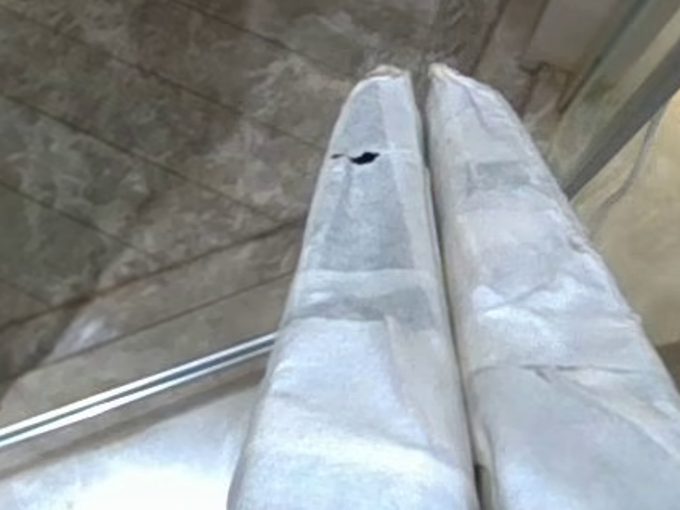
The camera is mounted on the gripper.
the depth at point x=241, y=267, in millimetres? 919 millimetres.
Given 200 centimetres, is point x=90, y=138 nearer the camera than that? Yes.
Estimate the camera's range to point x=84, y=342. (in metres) 0.901 metres.
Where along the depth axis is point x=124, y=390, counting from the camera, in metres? 0.884 metres.
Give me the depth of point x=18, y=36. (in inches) 36.9 inches.
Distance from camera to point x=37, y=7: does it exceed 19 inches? Yes.
